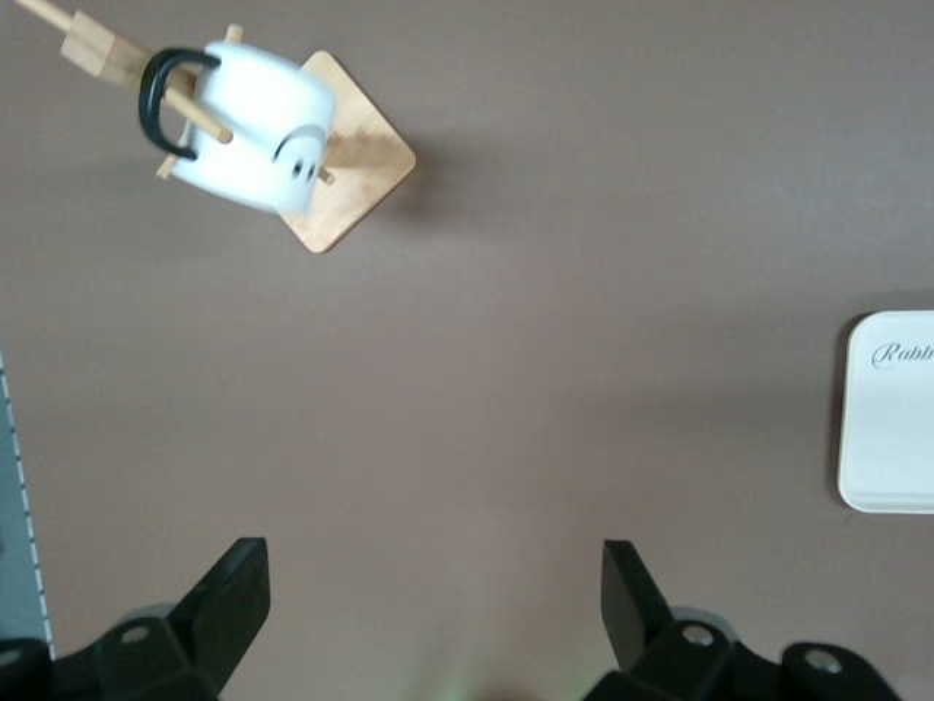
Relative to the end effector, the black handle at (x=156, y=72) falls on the left.
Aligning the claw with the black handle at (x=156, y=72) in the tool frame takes 167 millimeters to the left and 208 millimeters up.
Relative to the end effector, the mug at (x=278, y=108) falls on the left.
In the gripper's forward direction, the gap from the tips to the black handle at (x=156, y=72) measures 170 millimeters.
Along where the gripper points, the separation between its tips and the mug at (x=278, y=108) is 200 millimeters.
